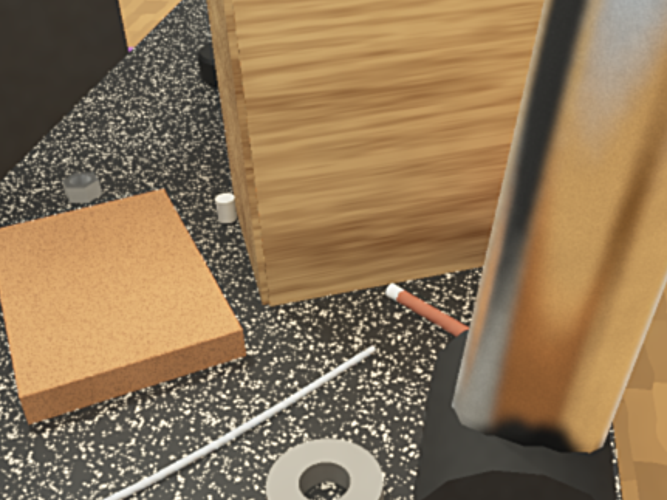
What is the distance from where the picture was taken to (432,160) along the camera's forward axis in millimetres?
662

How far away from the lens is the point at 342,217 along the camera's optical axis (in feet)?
2.203

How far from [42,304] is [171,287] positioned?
0.099 metres

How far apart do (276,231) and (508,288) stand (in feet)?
1.354

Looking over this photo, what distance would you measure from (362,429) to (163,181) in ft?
1.352

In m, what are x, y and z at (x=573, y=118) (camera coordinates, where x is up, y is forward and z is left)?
(0.035, 0.224, -0.063)

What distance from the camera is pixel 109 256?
72.8cm

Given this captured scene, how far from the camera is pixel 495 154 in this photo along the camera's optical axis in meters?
0.673

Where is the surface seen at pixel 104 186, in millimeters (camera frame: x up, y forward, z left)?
(65, 886, 234)

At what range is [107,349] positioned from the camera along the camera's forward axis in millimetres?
625

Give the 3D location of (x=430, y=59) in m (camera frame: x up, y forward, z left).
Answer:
(0.137, 0.617, -0.070)

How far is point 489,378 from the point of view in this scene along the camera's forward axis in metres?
0.284

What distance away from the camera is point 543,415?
0.278 metres

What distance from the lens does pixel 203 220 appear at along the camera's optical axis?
820 mm

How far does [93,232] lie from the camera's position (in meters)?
0.760
